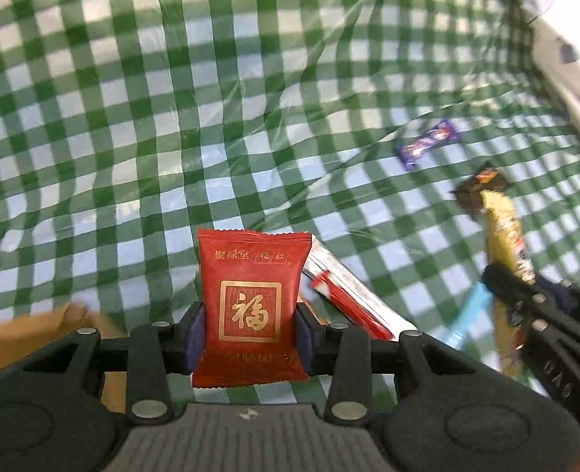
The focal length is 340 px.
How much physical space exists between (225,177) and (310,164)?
0.112 meters

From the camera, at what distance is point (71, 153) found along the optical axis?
37.9cm

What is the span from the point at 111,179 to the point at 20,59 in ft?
0.687

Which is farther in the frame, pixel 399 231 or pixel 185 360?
pixel 399 231

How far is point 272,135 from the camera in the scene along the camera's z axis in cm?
44.8

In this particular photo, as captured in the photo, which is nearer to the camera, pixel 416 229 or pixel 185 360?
pixel 185 360

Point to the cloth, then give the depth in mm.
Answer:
[124, 105], 376 mm

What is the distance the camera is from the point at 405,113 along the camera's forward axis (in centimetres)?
49.8

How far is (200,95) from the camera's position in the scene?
0.406 m

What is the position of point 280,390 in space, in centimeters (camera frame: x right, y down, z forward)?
(-0.7, 14.7, 30.2)

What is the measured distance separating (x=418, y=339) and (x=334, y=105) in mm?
435

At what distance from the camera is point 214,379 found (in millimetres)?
137

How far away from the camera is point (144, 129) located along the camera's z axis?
401 mm

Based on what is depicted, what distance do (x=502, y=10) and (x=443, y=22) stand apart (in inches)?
8.42

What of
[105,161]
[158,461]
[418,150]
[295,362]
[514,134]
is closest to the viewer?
[158,461]

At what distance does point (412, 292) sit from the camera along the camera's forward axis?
14.40 inches

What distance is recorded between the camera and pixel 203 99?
16.11 inches

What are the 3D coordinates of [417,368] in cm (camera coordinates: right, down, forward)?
(3.3, 3.3, 7.6)
